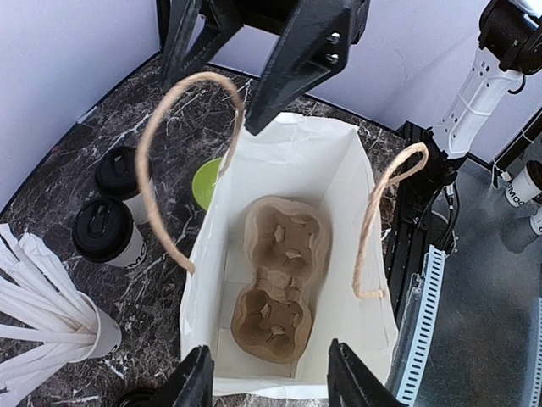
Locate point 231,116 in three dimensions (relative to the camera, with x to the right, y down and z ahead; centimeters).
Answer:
(-7.0, -19.0, 60.6)

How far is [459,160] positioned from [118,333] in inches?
23.78

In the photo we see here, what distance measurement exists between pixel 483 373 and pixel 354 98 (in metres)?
0.696

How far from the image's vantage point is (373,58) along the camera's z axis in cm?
58.5

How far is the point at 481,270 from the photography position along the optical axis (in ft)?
1.549

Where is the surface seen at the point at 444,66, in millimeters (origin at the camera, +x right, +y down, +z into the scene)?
(406, -310, 516)

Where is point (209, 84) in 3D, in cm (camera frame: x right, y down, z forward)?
(-13.2, -29.2, 65.9)

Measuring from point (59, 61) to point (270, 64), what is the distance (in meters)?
0.596

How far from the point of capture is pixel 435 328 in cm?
41.0

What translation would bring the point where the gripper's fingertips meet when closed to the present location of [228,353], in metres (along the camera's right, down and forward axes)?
(-0.052, 0.152, 0.274)

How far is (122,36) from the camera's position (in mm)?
591

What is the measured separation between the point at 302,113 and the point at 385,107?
233 millimetres

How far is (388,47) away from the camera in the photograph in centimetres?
54.5

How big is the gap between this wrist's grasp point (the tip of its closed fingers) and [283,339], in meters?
0.256

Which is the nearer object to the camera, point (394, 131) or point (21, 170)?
point (21, 170)

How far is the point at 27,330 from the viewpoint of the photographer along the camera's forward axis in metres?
0.193

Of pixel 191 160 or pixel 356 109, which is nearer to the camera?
pixel 191 160

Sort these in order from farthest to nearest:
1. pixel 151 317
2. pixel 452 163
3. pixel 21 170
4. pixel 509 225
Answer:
1. pixel 509 225
2. pixel 21 170
3. pixel 452 163
4. pixel 151 317

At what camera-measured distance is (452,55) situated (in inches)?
19.15

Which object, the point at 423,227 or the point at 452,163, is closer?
the point at 452,163

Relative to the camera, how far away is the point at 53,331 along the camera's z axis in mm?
253

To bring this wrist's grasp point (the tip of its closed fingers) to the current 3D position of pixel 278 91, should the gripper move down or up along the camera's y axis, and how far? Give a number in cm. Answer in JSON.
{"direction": "up", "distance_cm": 10.9}

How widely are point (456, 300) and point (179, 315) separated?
48.5 cm

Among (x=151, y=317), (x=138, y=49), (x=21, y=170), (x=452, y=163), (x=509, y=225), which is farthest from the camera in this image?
(x=138, y=49)

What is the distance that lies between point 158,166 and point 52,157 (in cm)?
26.2

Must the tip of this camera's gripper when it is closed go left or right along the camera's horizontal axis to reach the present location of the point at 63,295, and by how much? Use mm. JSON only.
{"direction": "left", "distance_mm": 226}

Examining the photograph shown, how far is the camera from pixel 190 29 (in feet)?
0.422
